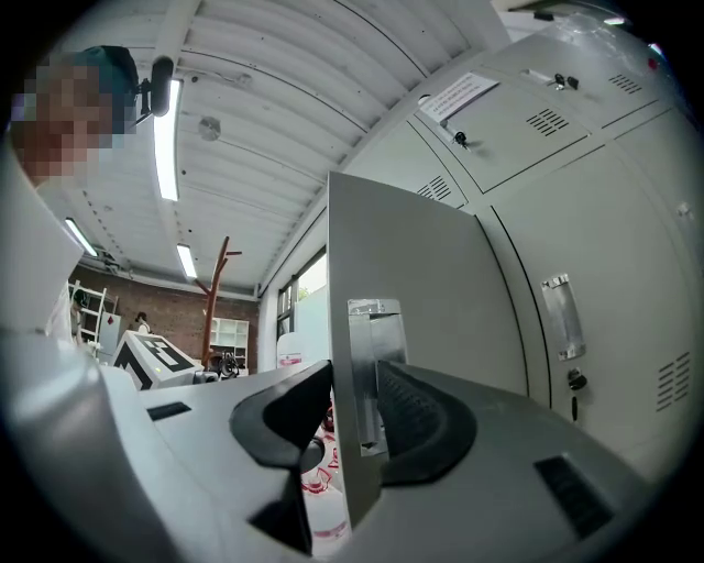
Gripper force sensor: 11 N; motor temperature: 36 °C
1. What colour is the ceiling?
The ceiling is white.
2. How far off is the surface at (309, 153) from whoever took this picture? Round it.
1.4 meters from the camera.
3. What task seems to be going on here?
Opening or closing a locker door.
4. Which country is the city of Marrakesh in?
Morocco.
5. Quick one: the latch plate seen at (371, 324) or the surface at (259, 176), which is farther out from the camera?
The surface at (259, 176) is deeper.
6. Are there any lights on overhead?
Yes, several are on.
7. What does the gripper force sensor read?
The gripper force sensor reads 11 N.
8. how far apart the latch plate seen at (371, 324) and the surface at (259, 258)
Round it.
The distance is about 3.4 meters.
